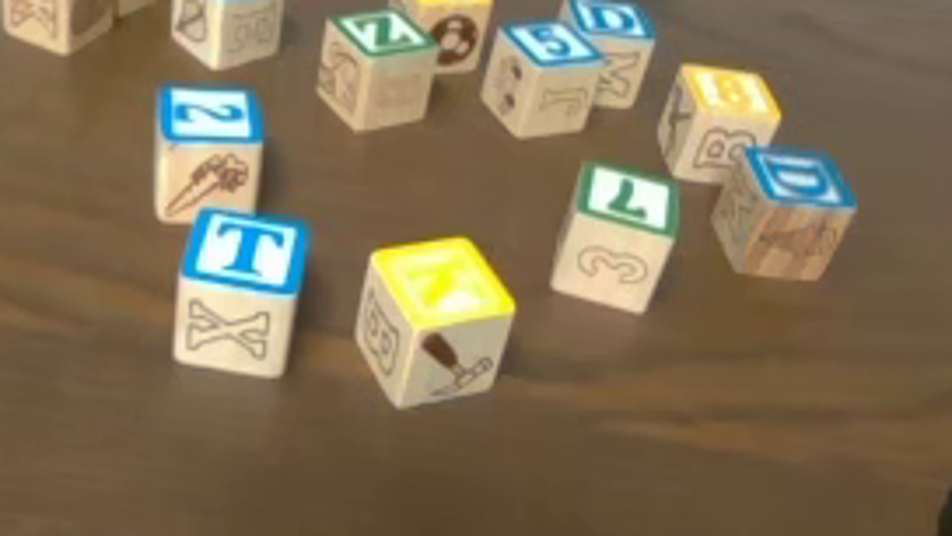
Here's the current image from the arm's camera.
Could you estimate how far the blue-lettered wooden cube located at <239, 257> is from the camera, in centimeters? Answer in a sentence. Along the camera's viewing axis, the blue-lettered wooden cube located at <239, 257> is 28.6 centimeters out.
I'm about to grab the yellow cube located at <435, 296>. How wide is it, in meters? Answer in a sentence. Side to side, the width of the yellow cube located at <435, 296> is about 0.043 meters.
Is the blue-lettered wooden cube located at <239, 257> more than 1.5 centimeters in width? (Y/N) Y.
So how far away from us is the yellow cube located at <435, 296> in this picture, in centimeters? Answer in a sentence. Measured from the camera, the yellow cube located at <435, 296> is 28.6 centimeters away.
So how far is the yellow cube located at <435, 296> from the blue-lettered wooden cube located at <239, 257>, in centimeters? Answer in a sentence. The real-world distance between the yellow cube located at <435, 296> and the blue-lettered wooden cube located at <239, 257> is approximately 5.0 centimeters.
